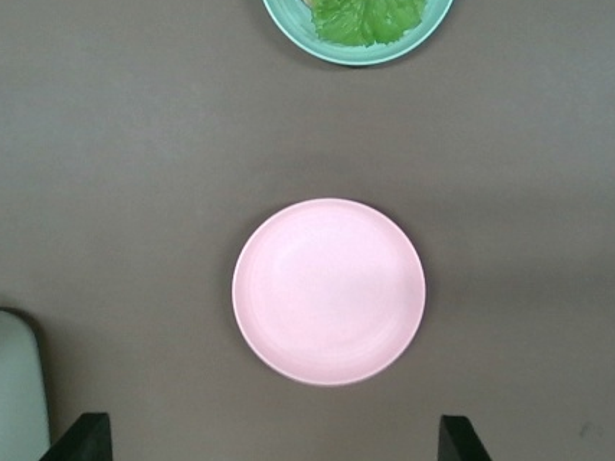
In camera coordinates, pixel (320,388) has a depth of 0.628 metres.
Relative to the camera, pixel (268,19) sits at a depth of 0.569 metres.
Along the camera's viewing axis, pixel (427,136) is 0.587 metres out.
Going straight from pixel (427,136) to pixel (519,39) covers 0.134 metres.
